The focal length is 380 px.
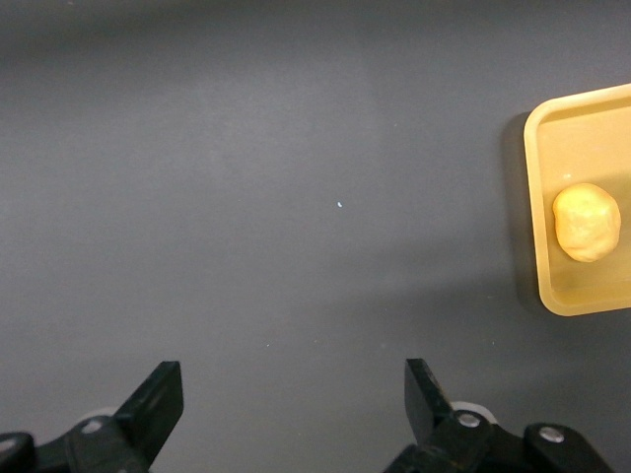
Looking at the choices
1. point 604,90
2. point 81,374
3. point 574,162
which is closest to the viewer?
point 604,90

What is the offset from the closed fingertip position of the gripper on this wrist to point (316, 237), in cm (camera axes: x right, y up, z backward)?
(0.8, 6.6, -34.0)

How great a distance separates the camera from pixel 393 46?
0.458m

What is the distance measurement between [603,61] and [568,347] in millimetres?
358

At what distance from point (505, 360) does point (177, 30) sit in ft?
1.984

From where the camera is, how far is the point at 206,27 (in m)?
0.469

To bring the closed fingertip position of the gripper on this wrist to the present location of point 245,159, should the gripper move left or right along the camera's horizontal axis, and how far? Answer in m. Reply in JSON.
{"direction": "left", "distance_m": 0.083}

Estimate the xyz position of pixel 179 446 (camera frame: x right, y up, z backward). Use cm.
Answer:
(-21.0, -31.2, -57.3)

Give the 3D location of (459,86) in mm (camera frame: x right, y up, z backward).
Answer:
(171, 187, -460)

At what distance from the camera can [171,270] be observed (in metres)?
0.526

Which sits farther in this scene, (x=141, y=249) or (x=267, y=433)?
(x=267, y=433)

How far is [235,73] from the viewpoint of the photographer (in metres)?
0.476

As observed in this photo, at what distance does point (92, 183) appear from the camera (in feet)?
1.679

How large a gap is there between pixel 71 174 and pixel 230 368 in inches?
13.51

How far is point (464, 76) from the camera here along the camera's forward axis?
45.8cm

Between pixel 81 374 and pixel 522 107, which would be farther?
pixel 81 374

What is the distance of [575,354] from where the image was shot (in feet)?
1.665

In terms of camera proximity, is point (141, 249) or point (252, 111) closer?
point (252, 111)

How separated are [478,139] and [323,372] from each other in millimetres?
371

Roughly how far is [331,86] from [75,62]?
0.331 metres

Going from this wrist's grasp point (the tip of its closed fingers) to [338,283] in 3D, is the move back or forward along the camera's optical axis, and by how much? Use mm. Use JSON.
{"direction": "forward", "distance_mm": 349}

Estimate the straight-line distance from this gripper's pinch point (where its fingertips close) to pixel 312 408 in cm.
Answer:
42.2

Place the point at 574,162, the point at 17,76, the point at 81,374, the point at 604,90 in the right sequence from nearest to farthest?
the point at 604,90, the point at 574,162, the point at 17,76, the point at 81,374

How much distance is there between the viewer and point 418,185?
0.484m

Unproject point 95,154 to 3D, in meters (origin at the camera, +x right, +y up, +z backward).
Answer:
(-0.297, 0.115, -0.505)

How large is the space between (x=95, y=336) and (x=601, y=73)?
0.747 m

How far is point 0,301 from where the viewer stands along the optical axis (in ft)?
1.808
